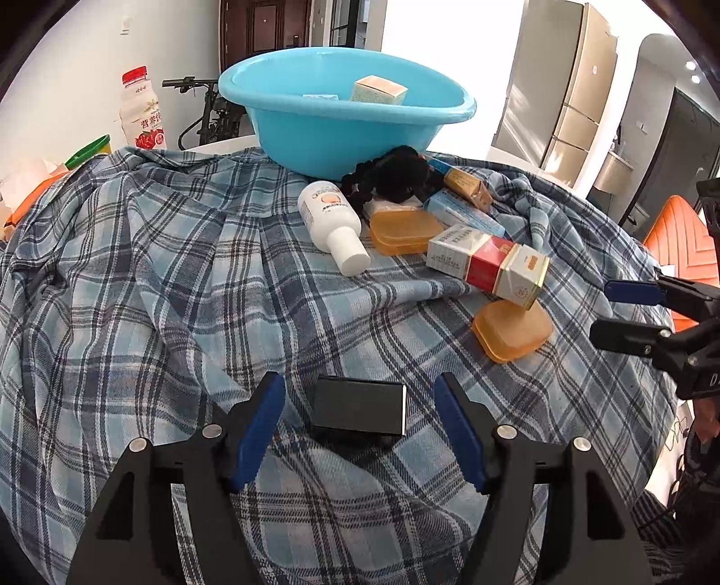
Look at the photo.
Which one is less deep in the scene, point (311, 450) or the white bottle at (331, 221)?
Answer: Point (311, 450).
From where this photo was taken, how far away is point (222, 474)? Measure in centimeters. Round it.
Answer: About 6 cm.
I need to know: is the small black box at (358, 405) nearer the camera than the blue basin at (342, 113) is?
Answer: Yes.
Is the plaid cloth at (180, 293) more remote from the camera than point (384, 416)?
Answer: Yes.
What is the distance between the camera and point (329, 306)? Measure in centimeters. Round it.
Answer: About 16 cm.
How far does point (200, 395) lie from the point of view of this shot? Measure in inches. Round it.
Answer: About 5 in.
